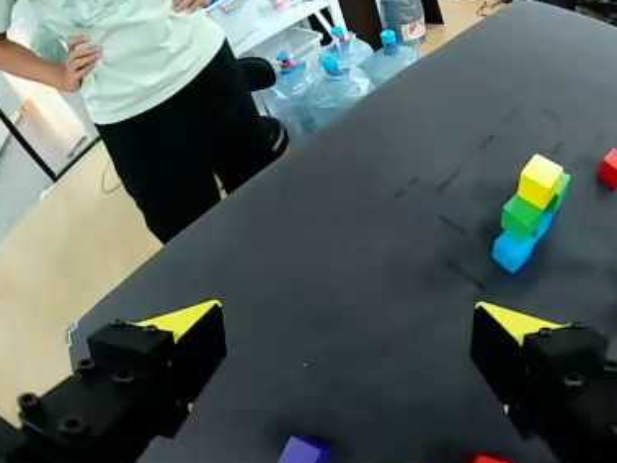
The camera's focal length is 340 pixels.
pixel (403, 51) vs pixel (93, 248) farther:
Pixel (93, 248)
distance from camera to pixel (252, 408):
31 cm
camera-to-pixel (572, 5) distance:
147 cm
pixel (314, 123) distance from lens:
142 cm
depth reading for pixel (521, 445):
20 cm
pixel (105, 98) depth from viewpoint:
51 cm
